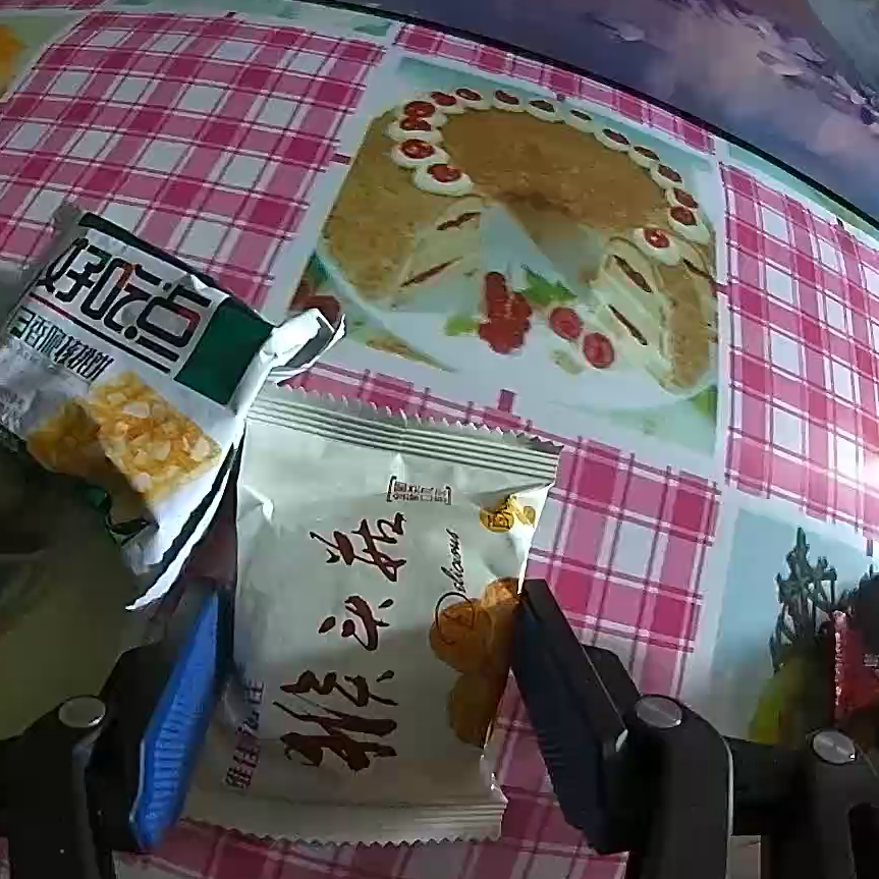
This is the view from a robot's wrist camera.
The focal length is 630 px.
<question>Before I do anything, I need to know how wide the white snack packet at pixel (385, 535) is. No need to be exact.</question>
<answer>0.05 meters.</answer>
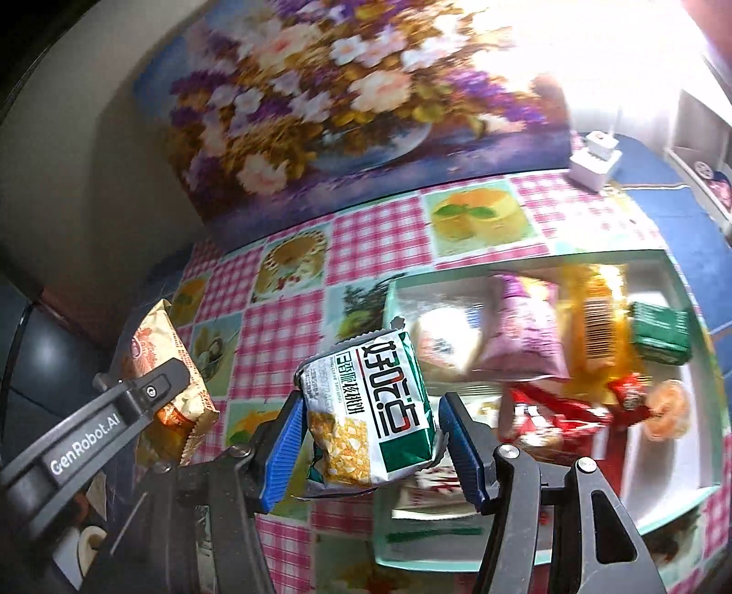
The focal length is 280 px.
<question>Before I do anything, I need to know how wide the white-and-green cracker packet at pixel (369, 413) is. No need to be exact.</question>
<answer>0.05 meters.</answer>
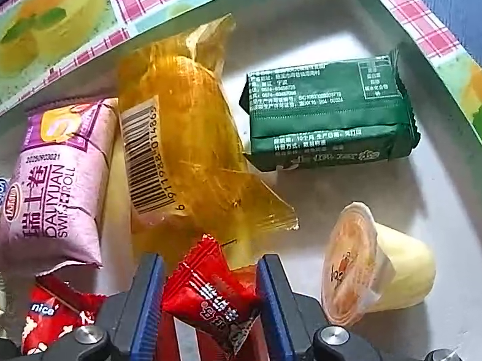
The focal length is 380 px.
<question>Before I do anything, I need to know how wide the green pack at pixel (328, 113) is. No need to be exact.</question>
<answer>0.05 meters.</answer>
